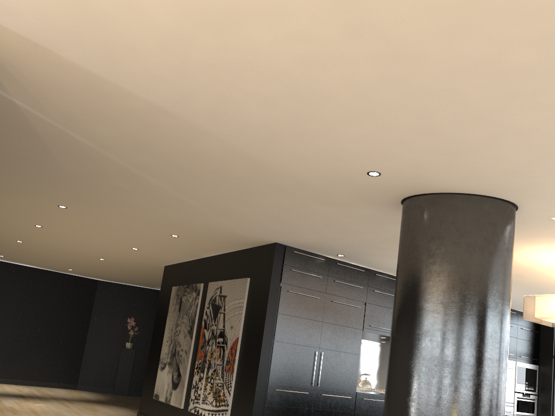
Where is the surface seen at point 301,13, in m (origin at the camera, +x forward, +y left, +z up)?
(2.36, -0.10, 0.83)

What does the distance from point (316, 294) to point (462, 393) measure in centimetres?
320

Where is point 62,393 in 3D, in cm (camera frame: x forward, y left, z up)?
(1131, 473, -407)

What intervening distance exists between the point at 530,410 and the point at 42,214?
8477 millimetres

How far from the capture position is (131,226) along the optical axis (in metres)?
6.85

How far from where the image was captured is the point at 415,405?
373cm

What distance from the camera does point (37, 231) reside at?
8.01m

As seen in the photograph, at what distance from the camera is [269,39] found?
8.44 feet

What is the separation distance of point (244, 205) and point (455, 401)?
2.65 m

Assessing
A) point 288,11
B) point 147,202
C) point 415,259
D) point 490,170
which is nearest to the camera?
point 288,11

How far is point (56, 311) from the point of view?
41.4 feet

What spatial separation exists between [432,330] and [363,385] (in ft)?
14.3

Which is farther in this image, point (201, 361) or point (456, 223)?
point (201, 361)

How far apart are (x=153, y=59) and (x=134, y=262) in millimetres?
7358

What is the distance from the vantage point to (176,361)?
26.3 feet

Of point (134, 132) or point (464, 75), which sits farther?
point (134, 132)

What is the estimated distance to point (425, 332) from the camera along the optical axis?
3.87 metres

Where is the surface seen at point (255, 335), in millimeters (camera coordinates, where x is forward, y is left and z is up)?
(6380, 270, -1561)

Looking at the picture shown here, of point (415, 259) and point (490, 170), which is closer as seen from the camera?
point (490, 170)

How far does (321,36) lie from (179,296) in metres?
6.74

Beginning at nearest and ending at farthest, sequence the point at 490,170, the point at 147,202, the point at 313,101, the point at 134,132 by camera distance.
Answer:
1. the point at 313,101
2. the point at 490,170
3. the point at 134,132
4. the point at 147,202

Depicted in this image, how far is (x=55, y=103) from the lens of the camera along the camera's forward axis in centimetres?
357

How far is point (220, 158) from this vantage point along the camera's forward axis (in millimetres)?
4112
